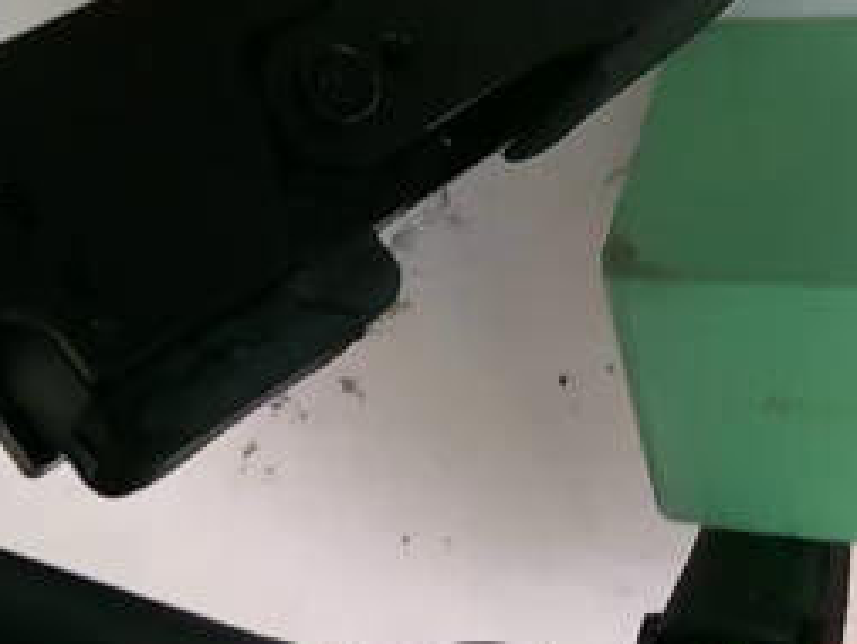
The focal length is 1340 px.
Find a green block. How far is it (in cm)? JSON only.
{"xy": [828, 252], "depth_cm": 14.3}
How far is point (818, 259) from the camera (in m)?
0.143
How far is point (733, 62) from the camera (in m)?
0.165
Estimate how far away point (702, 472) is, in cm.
16.8
